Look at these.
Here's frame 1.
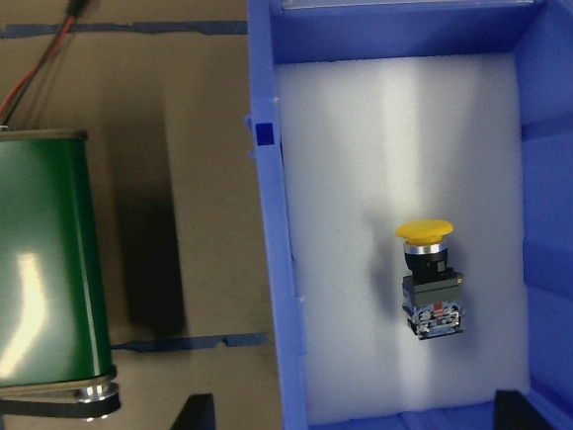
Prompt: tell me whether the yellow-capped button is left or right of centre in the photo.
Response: right

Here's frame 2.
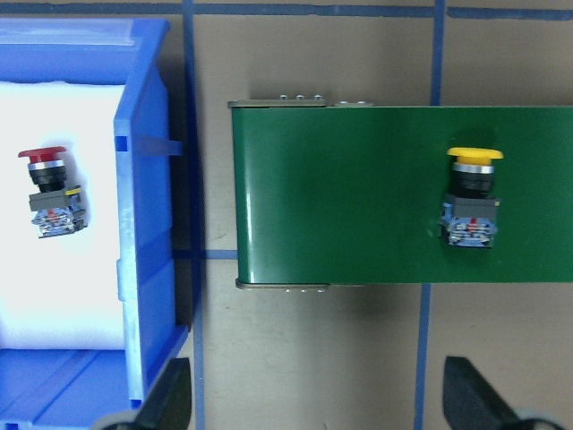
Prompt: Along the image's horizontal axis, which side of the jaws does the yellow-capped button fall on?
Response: right

